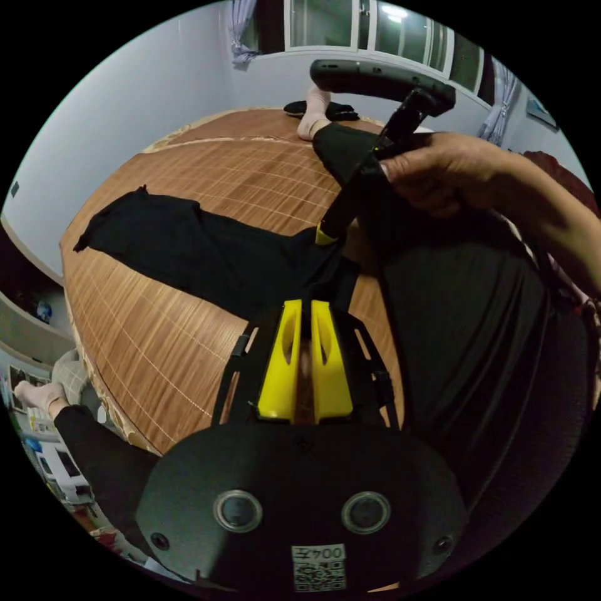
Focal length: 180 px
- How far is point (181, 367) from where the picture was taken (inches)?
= 9.2
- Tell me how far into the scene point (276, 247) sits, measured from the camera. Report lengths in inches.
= 12.3
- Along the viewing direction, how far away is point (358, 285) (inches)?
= 12.0
